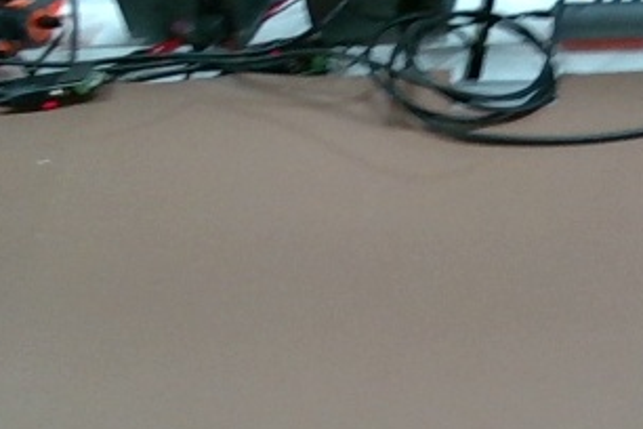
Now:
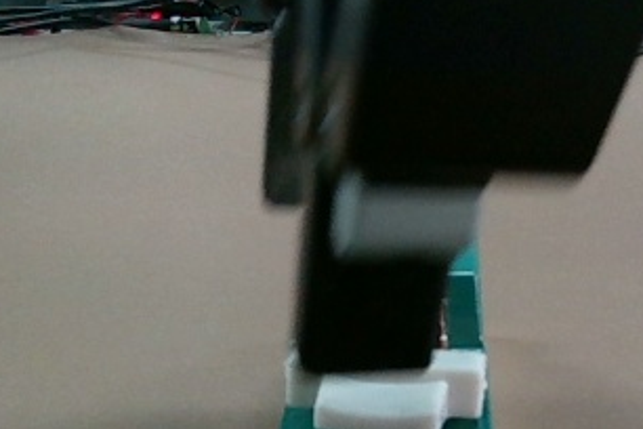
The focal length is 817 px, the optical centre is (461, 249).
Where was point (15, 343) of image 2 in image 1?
out of view
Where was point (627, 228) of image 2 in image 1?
out of view
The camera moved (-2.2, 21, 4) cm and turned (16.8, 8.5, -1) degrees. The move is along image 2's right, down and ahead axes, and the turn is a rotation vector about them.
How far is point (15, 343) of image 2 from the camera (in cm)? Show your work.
In image 1: out of view, so can't triangulate
Estimated depth ≈ 24.7 cm
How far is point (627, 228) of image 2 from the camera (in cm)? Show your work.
In image 1: out of view, so can't triangulate
Estimated depth ≈ 31.5 cm
